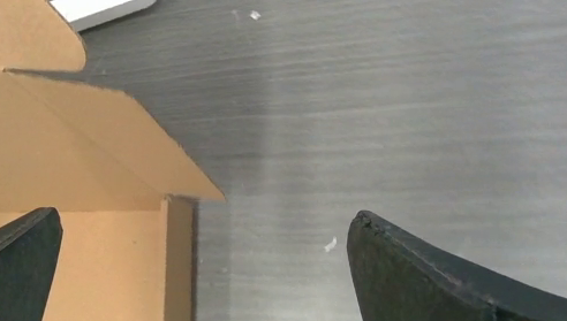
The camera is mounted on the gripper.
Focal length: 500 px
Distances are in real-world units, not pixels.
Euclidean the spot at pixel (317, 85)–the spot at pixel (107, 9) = 0.202 metres.
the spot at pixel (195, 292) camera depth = 0.408 metres.
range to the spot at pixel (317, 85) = 0.425 metres.
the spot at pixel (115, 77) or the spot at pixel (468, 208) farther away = The spot at pixel (115, 77).
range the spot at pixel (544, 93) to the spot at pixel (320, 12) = 0.182 metres.
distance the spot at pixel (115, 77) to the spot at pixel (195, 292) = 0.214 metres.
